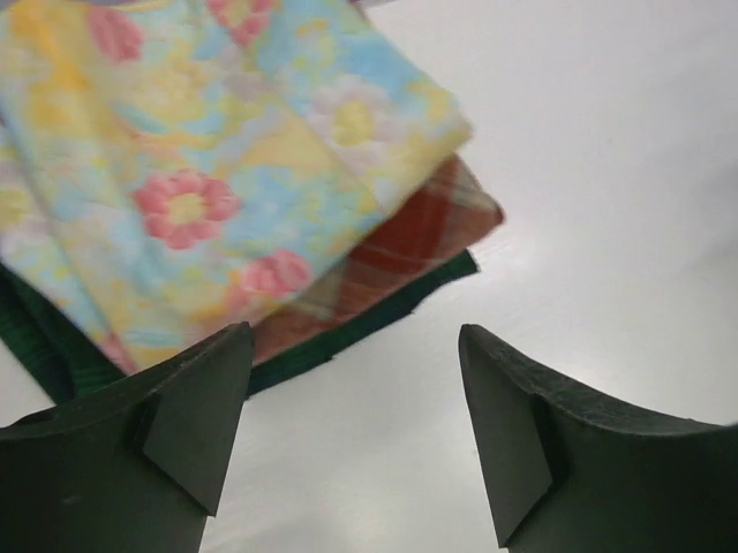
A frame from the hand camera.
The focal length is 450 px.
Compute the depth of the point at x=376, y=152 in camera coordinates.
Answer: 0.234 metres
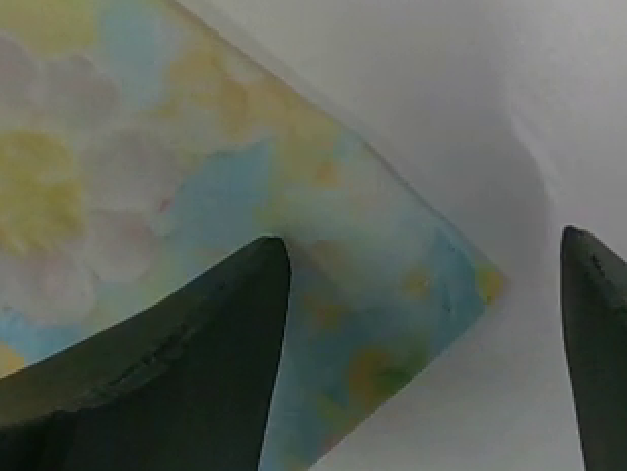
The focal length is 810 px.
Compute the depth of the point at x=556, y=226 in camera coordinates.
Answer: 0.154 metres
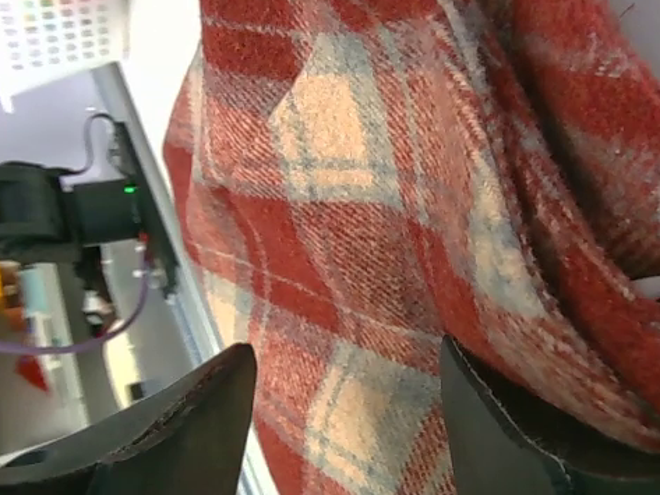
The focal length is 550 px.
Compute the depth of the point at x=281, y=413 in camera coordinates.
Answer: 0.233 metres
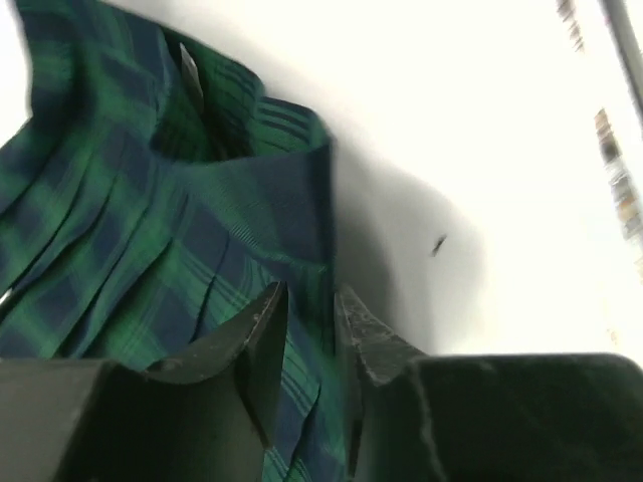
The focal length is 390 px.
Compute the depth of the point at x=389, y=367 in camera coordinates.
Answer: 0.070 metres
